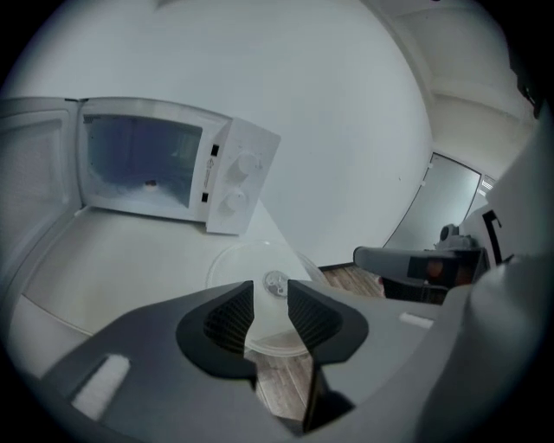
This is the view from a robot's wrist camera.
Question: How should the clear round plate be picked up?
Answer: Gently by its rim, keeping it level

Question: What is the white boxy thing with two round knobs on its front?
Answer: A microwave oven

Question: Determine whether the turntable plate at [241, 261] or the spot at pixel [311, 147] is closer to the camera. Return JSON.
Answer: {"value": "turntable plate at [241, 261]"}

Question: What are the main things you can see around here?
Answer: Microwave, clear round plate, gripper, white walls, door

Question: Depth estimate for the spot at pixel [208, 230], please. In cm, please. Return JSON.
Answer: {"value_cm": 27.6}

